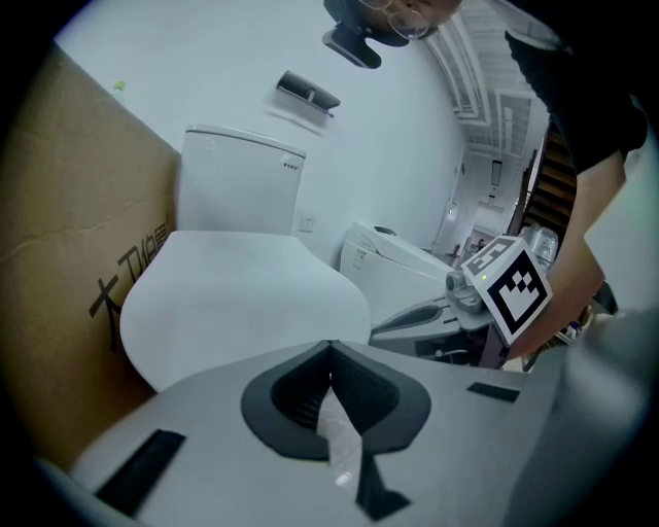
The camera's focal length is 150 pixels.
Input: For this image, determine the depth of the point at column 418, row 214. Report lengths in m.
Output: 1.549 meters
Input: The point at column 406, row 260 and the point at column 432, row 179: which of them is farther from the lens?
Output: the point at column 432, row 179
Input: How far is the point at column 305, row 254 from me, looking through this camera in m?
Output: 0.401 meters
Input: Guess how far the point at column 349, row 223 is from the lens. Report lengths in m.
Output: 1.007 meters
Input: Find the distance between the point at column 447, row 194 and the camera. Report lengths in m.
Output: 1.918 meters
